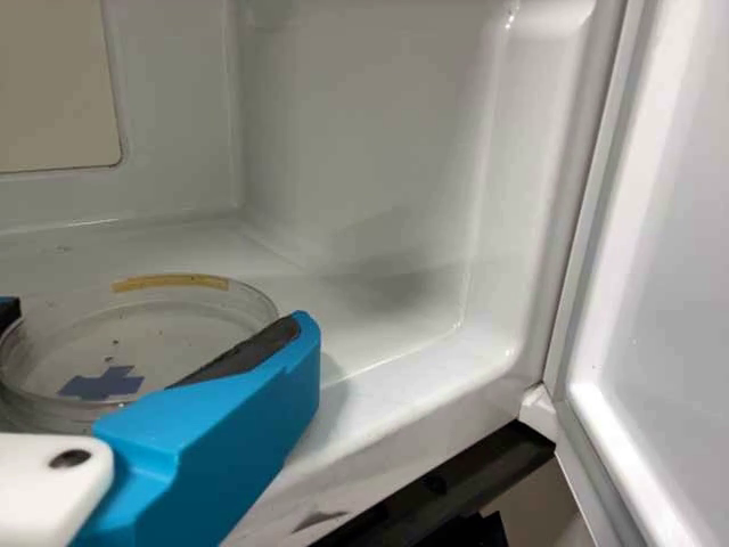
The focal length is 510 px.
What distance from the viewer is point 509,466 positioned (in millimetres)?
234

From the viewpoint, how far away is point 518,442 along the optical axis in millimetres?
245

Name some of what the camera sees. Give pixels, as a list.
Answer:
- petri dish [149,331]

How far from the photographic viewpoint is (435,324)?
0.833 ft

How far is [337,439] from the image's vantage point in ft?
0.58

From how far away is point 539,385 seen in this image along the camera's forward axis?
9.47 inches

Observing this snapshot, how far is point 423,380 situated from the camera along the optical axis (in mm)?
210
